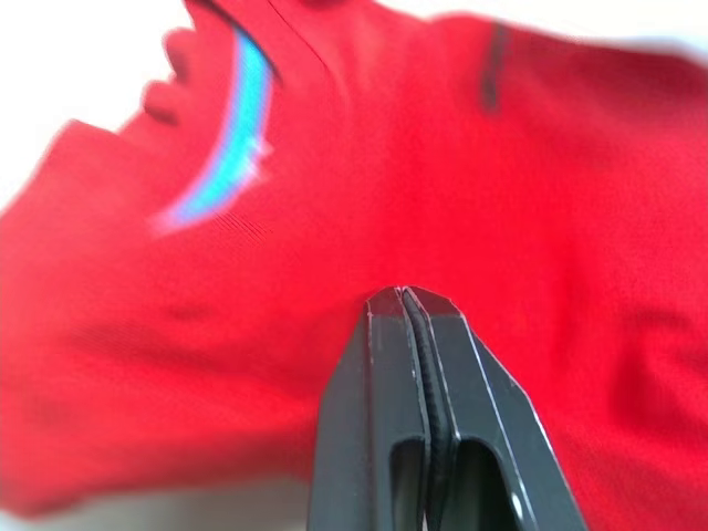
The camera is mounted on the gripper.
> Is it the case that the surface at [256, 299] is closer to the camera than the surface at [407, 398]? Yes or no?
No.
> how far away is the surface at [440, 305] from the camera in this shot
7.9 cm.
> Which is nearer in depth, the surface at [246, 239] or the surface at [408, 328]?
The surface at [408, 328].
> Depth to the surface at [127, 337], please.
9.1 cm.
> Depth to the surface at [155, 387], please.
8.6 cm.
